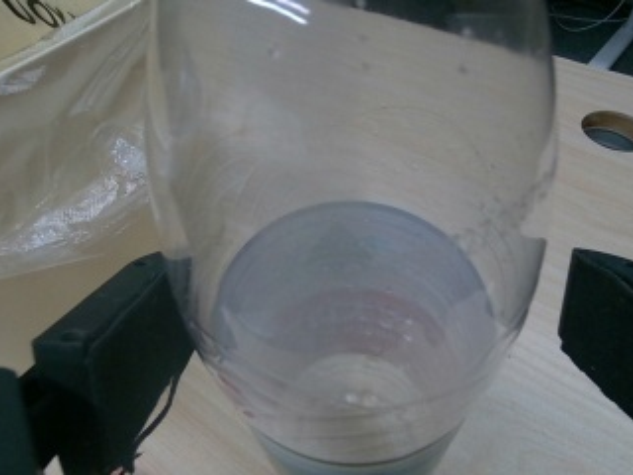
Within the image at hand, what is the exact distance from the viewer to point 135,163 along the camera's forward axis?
0.172 meters

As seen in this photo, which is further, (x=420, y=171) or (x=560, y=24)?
(x=560, y=24)

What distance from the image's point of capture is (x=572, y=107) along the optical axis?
33.3 cm

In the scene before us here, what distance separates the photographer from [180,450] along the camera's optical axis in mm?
198

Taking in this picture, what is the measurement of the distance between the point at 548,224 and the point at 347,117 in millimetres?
172

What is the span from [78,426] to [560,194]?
295 millimetres

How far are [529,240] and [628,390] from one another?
194 mm

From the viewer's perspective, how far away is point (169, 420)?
20.7 centimetres

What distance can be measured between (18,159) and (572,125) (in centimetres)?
34.7

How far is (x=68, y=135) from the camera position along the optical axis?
157mm

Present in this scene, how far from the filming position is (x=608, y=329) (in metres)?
0.081

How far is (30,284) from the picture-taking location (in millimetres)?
174

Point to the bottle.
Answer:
(355,246)

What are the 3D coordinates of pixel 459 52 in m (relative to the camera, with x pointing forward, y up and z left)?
(0.397, 0.174, -0.135)

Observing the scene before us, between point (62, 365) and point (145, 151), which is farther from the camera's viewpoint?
point (145, 151)

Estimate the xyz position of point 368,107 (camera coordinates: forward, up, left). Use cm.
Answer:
(35.2, 10.7, -4.4)

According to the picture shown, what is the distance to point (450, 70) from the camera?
14.92 inches

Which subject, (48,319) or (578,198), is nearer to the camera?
(48,319)
